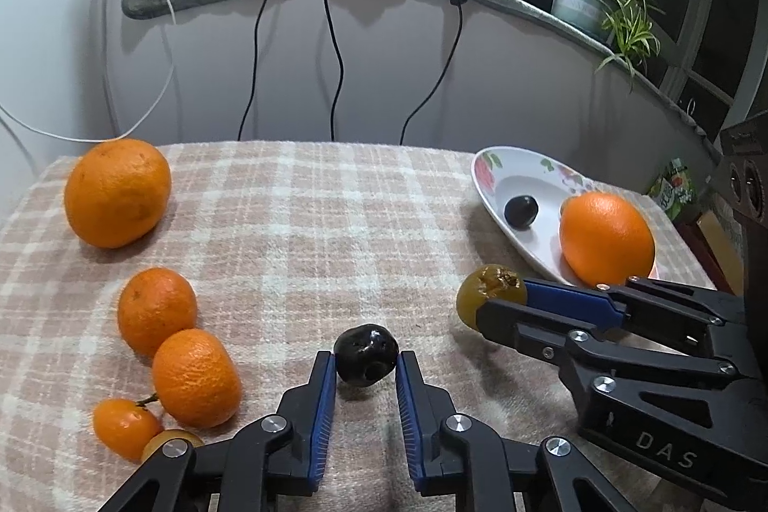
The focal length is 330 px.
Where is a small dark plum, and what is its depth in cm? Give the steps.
Location: (366, 360)
Endpoints: (349, 329), (380, 379)
Size in the image = √((380 - 349)² + (379 - 329)²) = 59 px
True size ≈ 2.2 cm
Distance = focal length × true size / size in the image = 330 × 2.2 / 59 = 12.3 cm
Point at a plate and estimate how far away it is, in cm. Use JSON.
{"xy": [489, 177], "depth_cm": 23.0}
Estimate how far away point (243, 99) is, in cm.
38.0
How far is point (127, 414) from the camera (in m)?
0.090
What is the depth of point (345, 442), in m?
0.119
